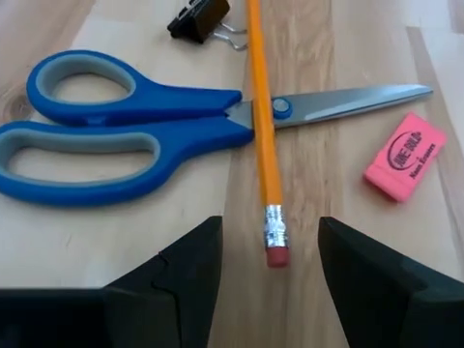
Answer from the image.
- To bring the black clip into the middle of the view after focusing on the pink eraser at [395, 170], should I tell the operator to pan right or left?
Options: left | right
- left
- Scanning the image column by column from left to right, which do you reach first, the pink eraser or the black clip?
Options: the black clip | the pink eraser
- the black clip
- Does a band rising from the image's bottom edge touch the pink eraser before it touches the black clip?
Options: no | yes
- yes
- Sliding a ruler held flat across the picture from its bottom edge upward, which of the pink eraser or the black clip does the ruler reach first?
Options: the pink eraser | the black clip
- the pink eraser
